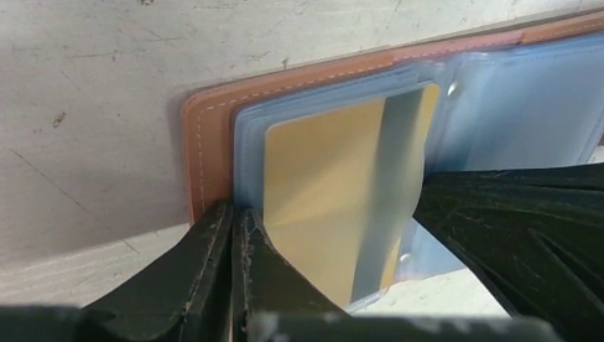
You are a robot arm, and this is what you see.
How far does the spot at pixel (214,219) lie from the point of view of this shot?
12.4 centimeters
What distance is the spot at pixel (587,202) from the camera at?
14.9 centimeters
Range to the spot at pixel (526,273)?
16.3 centimeters
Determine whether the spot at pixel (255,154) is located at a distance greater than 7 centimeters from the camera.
yes
